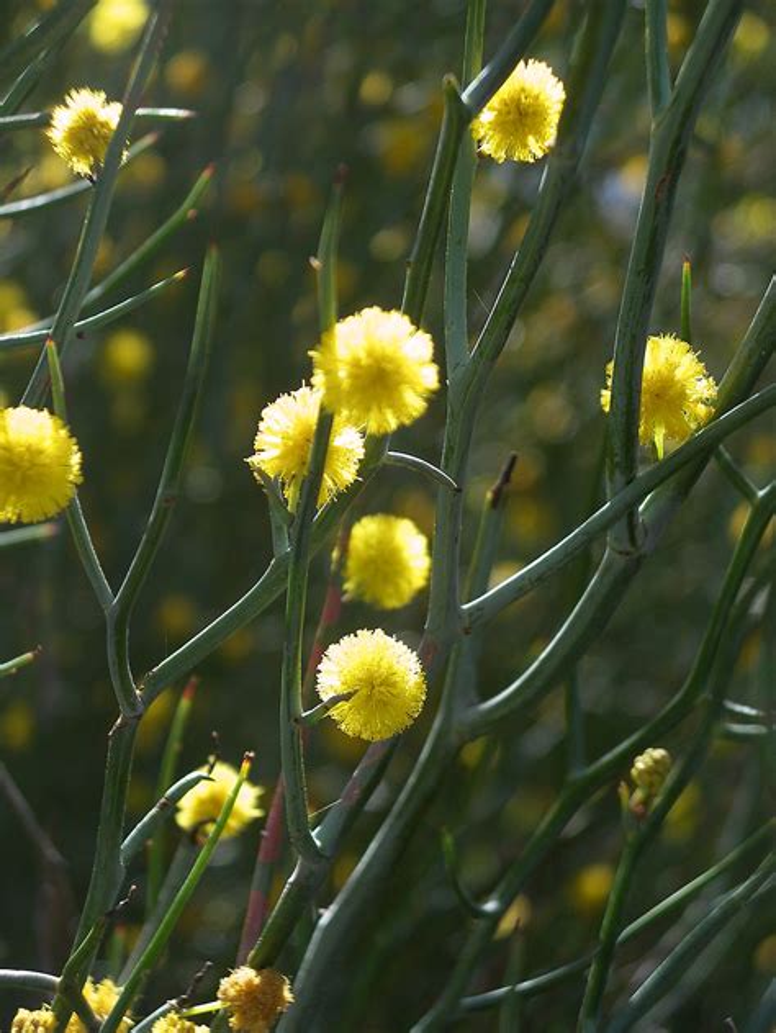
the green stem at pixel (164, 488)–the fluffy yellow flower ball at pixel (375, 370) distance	2.2 cm
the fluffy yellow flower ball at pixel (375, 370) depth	14.3 cm
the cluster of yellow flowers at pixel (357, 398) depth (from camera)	14.2 cm
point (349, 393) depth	14.2 cm
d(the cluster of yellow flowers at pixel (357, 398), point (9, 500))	3.1 cm
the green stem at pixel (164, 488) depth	15.3 cm
